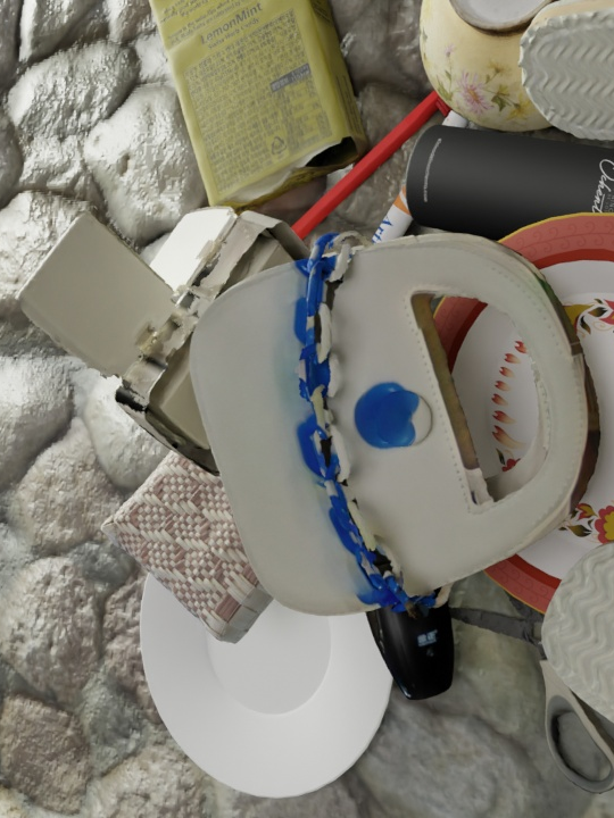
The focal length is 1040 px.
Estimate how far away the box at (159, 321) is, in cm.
60.8
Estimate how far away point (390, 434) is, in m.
0.50
